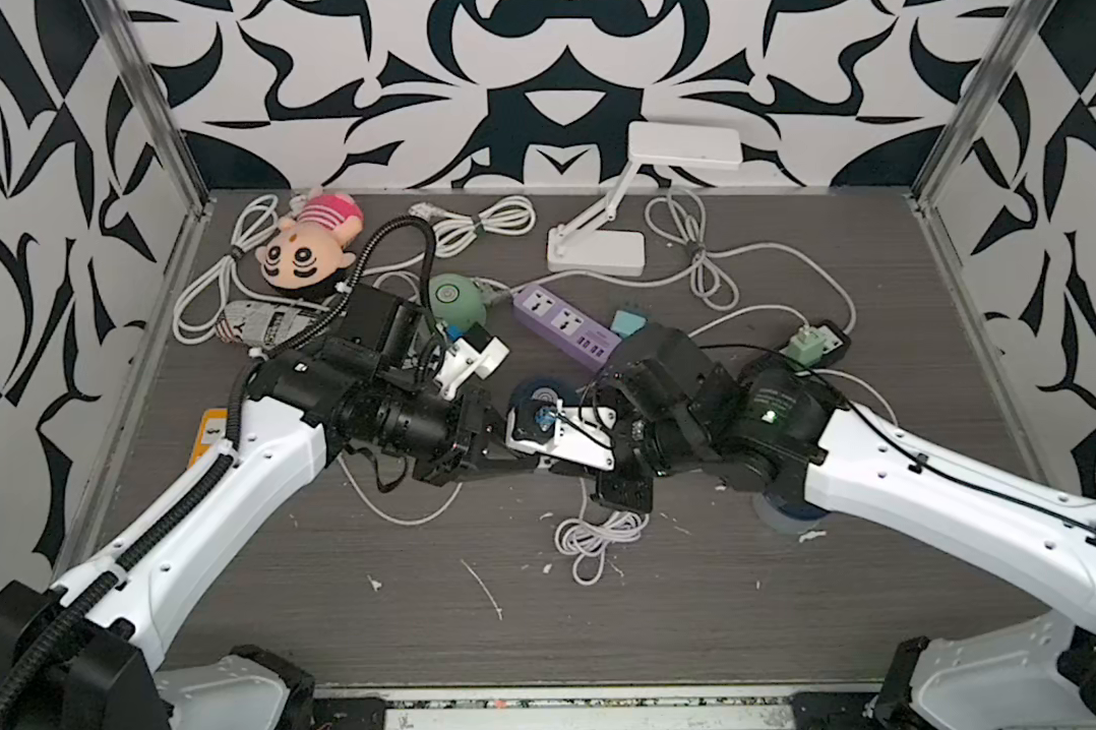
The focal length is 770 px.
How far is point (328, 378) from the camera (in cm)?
57.4
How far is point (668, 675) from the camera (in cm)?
79.3
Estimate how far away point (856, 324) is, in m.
1.059
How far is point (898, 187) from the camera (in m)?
1.263
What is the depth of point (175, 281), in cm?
117.5
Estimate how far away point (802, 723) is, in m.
0.767
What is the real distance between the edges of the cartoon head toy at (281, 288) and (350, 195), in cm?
17.4
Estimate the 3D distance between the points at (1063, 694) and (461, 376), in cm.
48.7
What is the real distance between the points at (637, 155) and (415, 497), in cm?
49.2
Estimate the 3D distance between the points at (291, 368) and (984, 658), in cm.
56.1
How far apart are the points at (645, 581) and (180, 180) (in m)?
0.897
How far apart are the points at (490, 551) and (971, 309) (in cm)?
79.5
